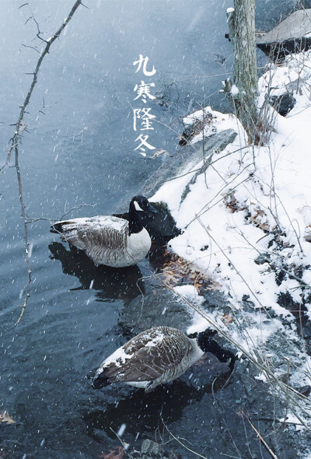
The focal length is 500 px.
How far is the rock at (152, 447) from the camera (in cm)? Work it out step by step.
Edge pixels: (140, 449), (161, 448)
Real size ≈ 21.7 cm
Apparent size = sqrt((161 - 140)^2 + (449 - 448)^2) = 21 px
Distance from the camera = focal length * real size / apparent size = 500 * 21.7 / 21 = 516.7 cm
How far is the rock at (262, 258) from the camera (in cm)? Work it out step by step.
Edge pixels: (254, 259), (269, 259)
Real size ≈ 21.7 cm
Apparent size = 269 - 254 = 15 px
Distance from the camera = focal length * real size / apparent size = 500 * 21.7 / 15 = 723.3 cm
